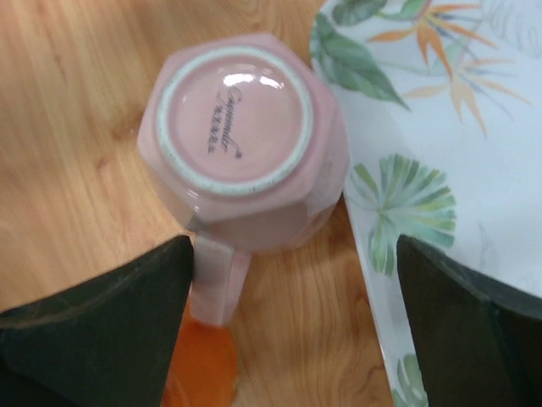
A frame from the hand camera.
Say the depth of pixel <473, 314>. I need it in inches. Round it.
3 in.
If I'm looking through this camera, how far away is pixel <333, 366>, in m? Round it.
0.20 m.
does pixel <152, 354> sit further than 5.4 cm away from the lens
Yep.
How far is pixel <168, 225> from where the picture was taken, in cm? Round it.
22 cm.
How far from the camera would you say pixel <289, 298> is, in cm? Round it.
21 cm.
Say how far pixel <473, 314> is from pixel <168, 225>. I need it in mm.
179 mm.
